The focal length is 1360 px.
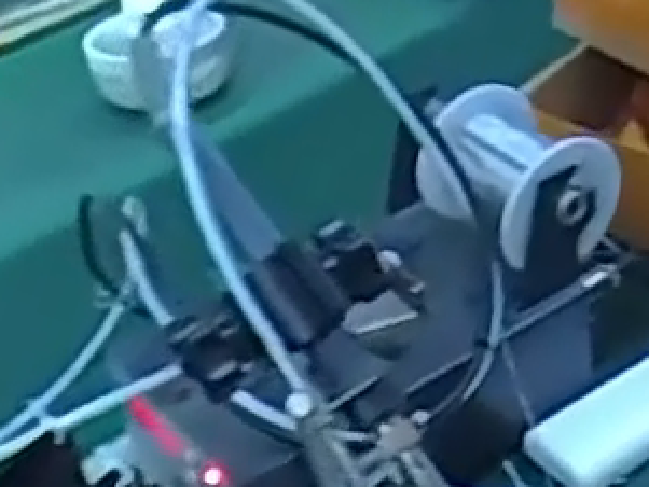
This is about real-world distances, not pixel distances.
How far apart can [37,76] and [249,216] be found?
1.872 ft

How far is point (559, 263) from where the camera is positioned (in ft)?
1.920

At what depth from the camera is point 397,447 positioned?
17.41 inches

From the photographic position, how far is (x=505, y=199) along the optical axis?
1.893 feet

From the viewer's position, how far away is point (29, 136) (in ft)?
3.045

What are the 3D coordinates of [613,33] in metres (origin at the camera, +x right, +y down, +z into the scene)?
(0.156, -0.115, 0.731)

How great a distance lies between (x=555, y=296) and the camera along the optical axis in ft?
1.935

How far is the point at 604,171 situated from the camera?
58.0 cm

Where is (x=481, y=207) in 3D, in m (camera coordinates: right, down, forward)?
(0.069, -0.016, 0.596)

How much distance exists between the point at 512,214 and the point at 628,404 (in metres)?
0.120

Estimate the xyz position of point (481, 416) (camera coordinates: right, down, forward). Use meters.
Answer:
(0.069, 0.077, 0.598)

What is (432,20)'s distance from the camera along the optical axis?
1053 millimetres

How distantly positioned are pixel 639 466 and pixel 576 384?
0.160 ft

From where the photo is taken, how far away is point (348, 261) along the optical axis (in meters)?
0.459

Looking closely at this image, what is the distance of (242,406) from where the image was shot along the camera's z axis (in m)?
0.535
